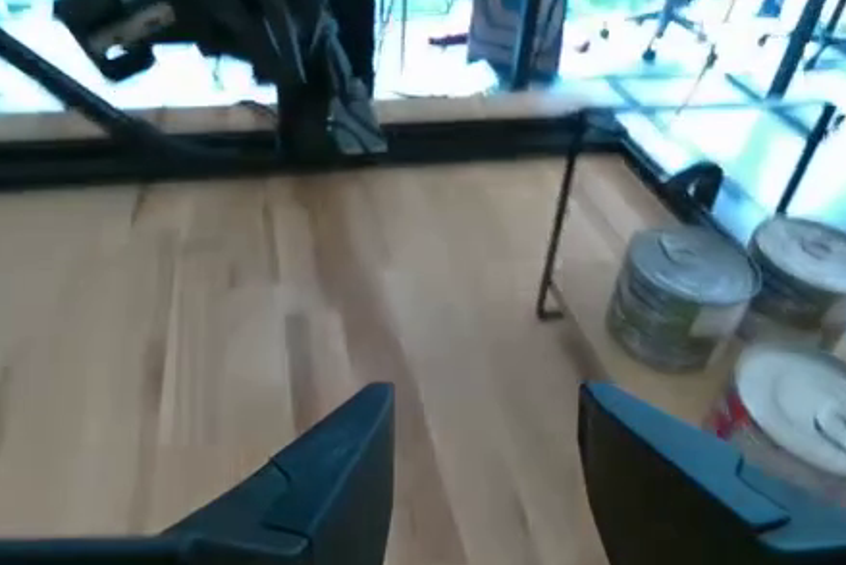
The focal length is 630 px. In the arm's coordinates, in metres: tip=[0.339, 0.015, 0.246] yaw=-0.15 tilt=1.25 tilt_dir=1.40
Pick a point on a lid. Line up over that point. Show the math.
Lid: pixel (829, 417)
Going straight down, the gripper lands: below the picture
Offset right in the picture ≈ 0.199 m
Offset up in the picture ≈ 0.136 m
Picture right, in the arm's axes = (cos(yaw), sin(yaw)) = (cos(-0.15), sin(-0.15)) = (0.989, -0.149)
Picture up, in the arm's axes = (-sin(yaw), cos(yaw)) = (0.149, 0.989)
Move = offset right × picture right + offset up × picture up = 0.199 × (0.989, -0.149) + 0.136 × (0.149, 0.989) = (0.217, 0.105) m
New position = tip + move = (0.339, 0.015) + (0.217, 0.105) = (0.556, 0.120) m
Distance to move = √(0.217² + 0.105²) = 0.241 m
Lined up already (within 0.02 m)? 0.241 ≥ 0.02, so no
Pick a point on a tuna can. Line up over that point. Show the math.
Tuna can: pixel (687, 280)
Going straight down, the gripper lands: below the picture
Offset right in the picture ≈ 0.154 m
Offset up in the picture ≈ 0.239 m
Picture right, in the arm's axes = (cos(yaw), sin(yaw)) = (cos(-0.15), sin(-0.15)) = (0.989, -0.149)
Picture up, in the arm's axes = (-sin(yaw), cos(yaw)) = (0.149, 0.989)
Move = offset right × picture right + offset up × picture up = 0.154 × (0.989, -0.149) + 0.239 × (0.149, 0.989) = (0.188, 0.213) m
New position = tip + move = (0.339, 0.015) + (0.188, 0.213) = (0.527, 0.228) m
Distance to move = √(0.188² + 0.213²) = 0.284 m
Lined up already (within 0.02 m)? 0.284 ≥ 0.02, so no
